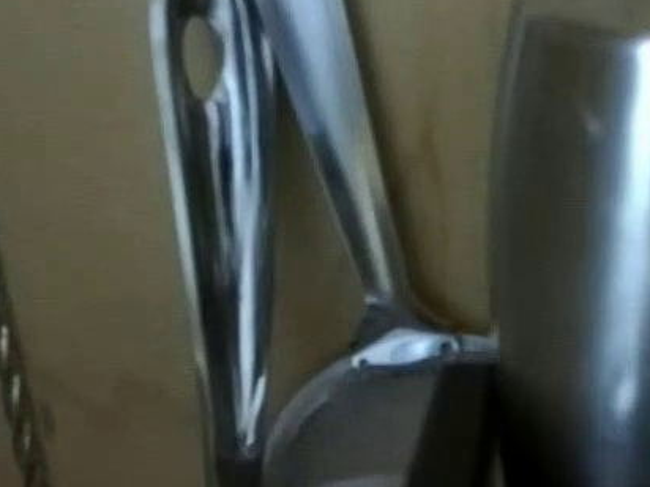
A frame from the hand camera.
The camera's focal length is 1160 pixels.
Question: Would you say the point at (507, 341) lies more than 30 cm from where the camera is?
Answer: No

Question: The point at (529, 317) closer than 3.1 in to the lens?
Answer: No

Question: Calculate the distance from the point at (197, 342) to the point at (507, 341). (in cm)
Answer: Estimated: 7.0 cm.

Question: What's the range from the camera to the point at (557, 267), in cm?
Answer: 12.1 cm from the camera.

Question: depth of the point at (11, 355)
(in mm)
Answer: Depth: 226 mm.

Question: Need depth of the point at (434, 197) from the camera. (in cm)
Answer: Estimated at 19.3 cm.

